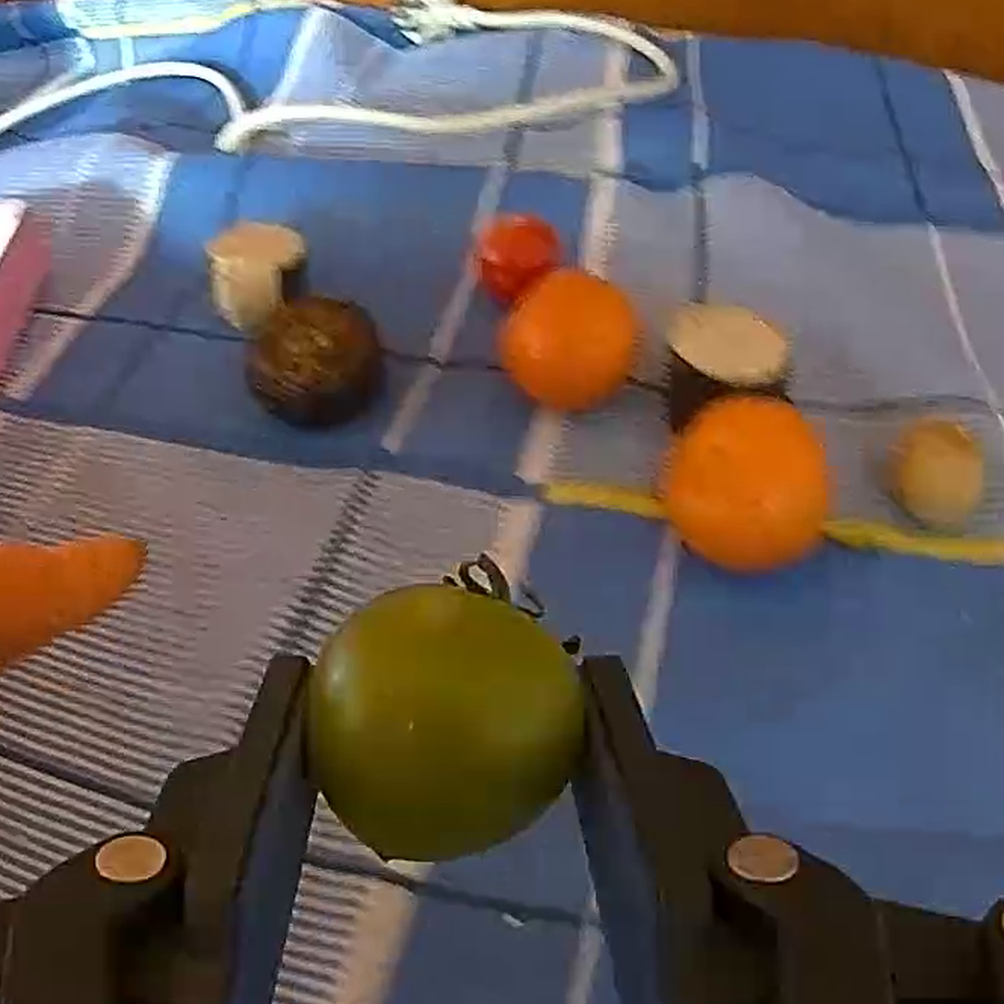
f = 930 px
Estimate depth: the large orange at (567,342). Use mm. 241
Which sits closer to the camera, the red tomato at (517,247) or the small orange at (744,486), in this frame? small orange
What's the actual width across the large orange at (567,342)? Use mm. 37
For a two-finger grasp, how wide is the green tomato at (442,717)? Use mm. 32
